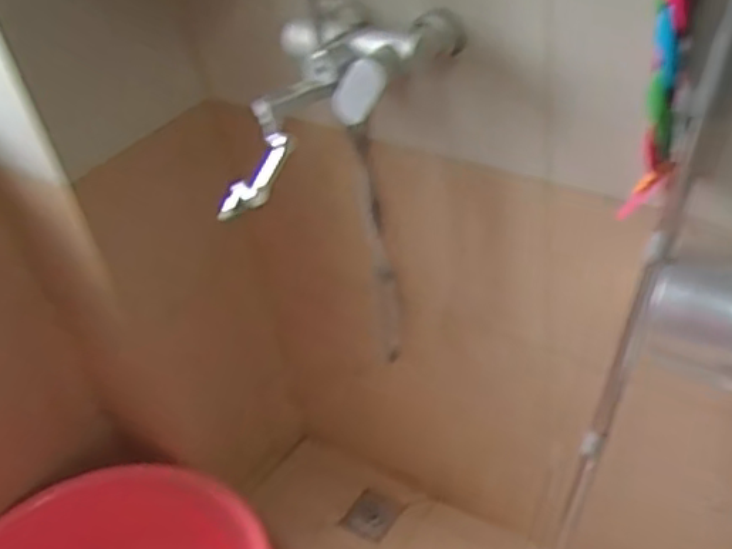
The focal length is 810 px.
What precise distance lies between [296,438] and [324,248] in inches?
19.70

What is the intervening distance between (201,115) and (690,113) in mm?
831

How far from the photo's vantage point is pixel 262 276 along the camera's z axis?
61.73 inches

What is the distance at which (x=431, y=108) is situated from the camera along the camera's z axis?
3.471ft

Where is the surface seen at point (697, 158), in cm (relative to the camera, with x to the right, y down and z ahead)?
(34.9, -12.2, 83.7)

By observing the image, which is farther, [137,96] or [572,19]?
[137,96]

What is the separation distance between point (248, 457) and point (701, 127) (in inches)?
49.50

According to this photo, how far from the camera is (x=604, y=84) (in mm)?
931

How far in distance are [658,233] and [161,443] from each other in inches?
49.84

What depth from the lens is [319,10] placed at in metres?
0.96

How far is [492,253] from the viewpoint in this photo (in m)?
1.16

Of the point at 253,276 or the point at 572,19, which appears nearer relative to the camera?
the point at 572,19

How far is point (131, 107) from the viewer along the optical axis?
1.28m

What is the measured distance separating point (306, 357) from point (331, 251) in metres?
0.29

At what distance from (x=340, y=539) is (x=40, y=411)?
66.5 centimetres

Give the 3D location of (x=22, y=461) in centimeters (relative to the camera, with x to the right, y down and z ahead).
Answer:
(-70.8, 38.7, 172.9)

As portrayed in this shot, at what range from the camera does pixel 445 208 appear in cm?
113.0

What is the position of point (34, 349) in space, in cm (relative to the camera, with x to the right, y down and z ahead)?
(-64.2, 14.6, 163.2)

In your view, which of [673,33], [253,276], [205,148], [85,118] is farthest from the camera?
[253,276]

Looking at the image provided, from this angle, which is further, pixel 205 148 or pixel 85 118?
pixel 205 148

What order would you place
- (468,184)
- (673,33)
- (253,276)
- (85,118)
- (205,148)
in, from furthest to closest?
(253,276) > (205,148) > (85,118) > (468,184) > (673,33)

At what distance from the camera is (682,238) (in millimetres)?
869

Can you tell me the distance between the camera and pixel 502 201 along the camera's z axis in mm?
1114
